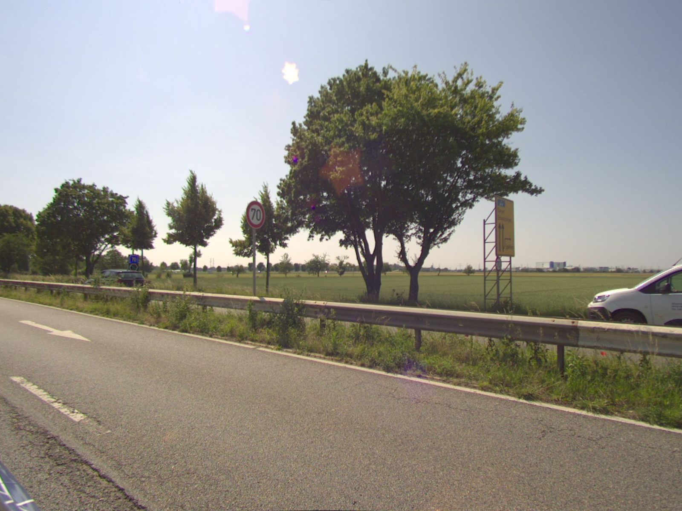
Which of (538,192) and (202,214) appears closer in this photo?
(538,192)

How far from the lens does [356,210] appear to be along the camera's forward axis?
24882 millimetres

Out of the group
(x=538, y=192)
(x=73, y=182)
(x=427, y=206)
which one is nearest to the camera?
(x=538, y=192)

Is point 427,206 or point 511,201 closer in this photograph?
point 511,201

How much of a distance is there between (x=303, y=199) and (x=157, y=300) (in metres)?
15.3

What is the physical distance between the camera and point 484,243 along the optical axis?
1676 centimetres

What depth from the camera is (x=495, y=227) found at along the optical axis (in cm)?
1620

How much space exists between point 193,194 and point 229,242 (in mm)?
8430

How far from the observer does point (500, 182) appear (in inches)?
810

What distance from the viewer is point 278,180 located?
78.2 ft

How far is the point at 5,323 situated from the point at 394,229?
1572 centimetres

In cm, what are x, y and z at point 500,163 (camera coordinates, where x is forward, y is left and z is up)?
(1858, -690, 388)

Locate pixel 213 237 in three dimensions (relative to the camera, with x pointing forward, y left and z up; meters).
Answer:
(39.49, 11.92, 1.61)

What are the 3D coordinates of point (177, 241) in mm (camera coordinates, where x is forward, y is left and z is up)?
(37377, 14504, 1202)

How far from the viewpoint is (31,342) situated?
830 cm

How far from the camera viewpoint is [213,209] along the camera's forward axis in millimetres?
38168

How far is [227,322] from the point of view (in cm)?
964

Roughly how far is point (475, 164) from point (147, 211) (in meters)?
37.4

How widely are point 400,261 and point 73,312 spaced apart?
1441cm

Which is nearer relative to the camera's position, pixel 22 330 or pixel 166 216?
pixel 22 330

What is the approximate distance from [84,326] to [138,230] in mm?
37757

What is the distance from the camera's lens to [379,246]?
2486 cm

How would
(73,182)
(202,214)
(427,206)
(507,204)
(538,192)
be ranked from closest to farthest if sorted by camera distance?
(507,204) → (538,192) → (427,206) → (202,214) → (73,182)
